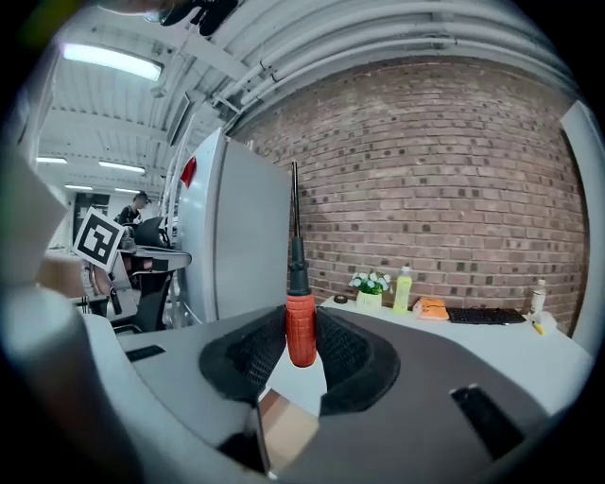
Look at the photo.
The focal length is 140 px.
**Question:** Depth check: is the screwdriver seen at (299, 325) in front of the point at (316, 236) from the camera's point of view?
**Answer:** Yes.

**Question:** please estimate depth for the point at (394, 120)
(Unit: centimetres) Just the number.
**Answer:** 59.3

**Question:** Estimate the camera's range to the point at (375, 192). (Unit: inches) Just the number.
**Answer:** 26.9

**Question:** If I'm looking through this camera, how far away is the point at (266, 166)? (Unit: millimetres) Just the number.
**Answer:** 713

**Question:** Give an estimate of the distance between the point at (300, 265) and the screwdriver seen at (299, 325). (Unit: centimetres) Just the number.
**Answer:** 4.7

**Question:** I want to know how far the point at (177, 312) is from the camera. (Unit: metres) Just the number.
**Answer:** 0.762

